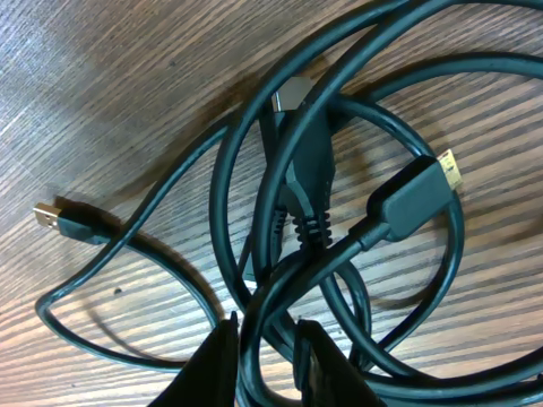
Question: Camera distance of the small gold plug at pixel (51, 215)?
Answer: roughly 0.169 meters

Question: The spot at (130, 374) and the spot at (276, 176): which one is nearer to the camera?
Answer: the spot at (276, 176)

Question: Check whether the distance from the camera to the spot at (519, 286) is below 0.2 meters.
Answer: yep

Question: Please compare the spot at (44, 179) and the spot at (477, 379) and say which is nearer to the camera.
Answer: the spot at (477, 379)

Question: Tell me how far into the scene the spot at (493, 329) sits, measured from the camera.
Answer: roughly 0.157 meters

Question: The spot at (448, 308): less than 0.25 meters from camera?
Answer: yep

